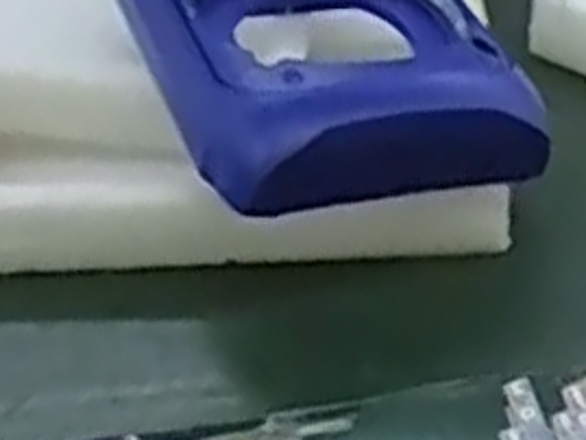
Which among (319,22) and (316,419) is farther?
(319,22)

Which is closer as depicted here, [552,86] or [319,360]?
[319,360]

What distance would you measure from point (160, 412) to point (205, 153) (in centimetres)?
13.4

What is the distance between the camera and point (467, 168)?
646 mm

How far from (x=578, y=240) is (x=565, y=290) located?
0.034 metres

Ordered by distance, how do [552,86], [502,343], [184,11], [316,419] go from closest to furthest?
[316,419] → [502,343] → [184,11] → [552,86]

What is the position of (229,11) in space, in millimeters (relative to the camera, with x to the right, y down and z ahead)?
(-34, -113, 741)

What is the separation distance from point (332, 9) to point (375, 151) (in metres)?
0.188

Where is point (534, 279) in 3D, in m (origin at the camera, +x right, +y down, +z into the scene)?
(0.122, 0.030, 0.678)

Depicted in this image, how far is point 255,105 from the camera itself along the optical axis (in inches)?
24.88

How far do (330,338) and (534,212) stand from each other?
0.145 metres

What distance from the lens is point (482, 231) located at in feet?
2.221

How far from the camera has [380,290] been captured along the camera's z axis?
65.4 centimetres

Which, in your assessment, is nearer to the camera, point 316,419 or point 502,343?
point 316,419

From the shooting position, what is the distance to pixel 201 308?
0.662 m

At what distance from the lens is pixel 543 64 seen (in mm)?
845

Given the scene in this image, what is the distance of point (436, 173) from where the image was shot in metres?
0.644

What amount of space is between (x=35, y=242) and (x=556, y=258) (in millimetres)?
266

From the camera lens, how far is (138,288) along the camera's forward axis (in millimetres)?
687

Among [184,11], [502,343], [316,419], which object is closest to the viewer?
[316,419]

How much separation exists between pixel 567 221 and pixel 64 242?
260mm

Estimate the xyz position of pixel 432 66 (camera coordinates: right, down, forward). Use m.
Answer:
(0.069, -0.076, 0.668)

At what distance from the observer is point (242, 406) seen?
616 mm
